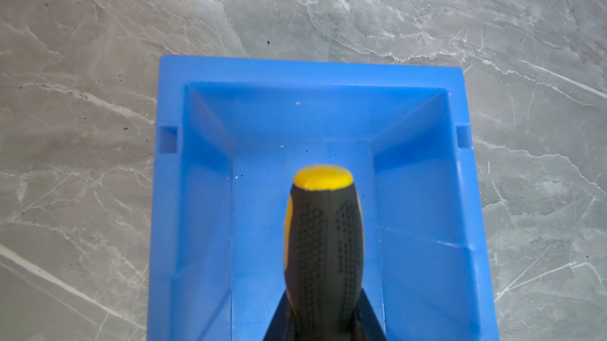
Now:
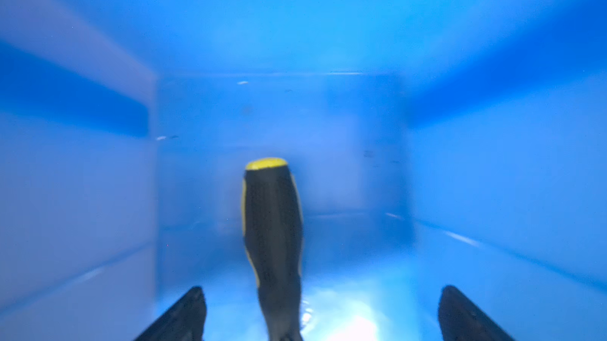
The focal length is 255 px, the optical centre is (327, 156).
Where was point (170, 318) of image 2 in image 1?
on the gripper
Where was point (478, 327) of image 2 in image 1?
on the gripper
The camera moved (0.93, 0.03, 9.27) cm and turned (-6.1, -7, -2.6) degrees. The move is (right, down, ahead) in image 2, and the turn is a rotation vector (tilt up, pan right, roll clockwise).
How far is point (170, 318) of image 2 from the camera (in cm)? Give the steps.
Same point in image 1: it moves with the camera, so can't triangulate
Depth ~ 7.5 cm
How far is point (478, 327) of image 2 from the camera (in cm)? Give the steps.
Same point in image 1: it moves with the camera, so can't triangulate
Depth ~ 7.5 cm
